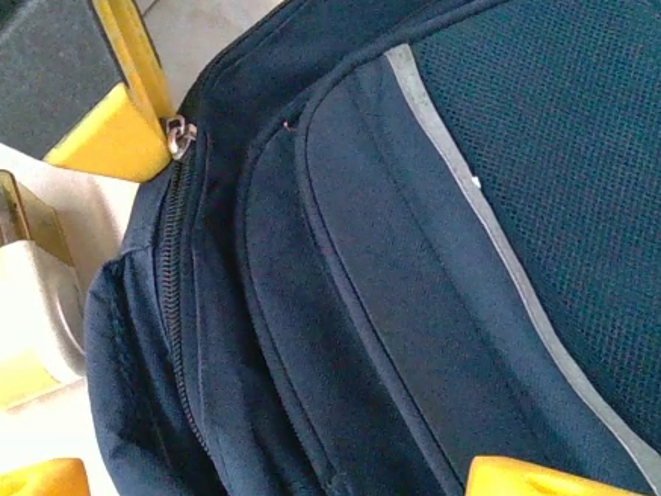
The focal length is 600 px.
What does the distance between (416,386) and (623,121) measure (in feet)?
0.386

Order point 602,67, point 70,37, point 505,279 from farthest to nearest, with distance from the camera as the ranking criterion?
1. point 602,67
2. point 505,279
3. point 70,37

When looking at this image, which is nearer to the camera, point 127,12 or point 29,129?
point 29,129

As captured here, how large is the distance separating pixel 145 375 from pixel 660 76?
204 mm

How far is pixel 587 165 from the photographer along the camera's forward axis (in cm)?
20.7

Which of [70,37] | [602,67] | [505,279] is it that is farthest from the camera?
[602,67]

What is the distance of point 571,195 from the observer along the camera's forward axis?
7.96 inches

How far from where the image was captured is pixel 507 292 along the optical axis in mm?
188

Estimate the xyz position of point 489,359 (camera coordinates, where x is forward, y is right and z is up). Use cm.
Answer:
(18.8, 4.9, -3.4)

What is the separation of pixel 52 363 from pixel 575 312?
0.177m

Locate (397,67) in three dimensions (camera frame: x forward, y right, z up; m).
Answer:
(0.215, 0.023, 0.064)

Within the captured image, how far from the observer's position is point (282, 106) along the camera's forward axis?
0.720 feet

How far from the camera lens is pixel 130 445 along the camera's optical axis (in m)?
0.169

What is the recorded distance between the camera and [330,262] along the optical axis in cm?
19.4

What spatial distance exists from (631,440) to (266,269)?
0.118 m

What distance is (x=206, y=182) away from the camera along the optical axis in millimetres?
201

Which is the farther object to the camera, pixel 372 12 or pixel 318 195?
pixel 372 12

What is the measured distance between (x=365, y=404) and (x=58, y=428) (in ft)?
0.446

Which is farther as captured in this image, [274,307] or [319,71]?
[319,71]

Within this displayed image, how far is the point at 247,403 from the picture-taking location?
17.7cm

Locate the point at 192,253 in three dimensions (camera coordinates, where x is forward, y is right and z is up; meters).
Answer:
(0.186, -0.044, -0.002)

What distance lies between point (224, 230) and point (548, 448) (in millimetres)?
121

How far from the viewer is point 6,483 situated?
0.076 m
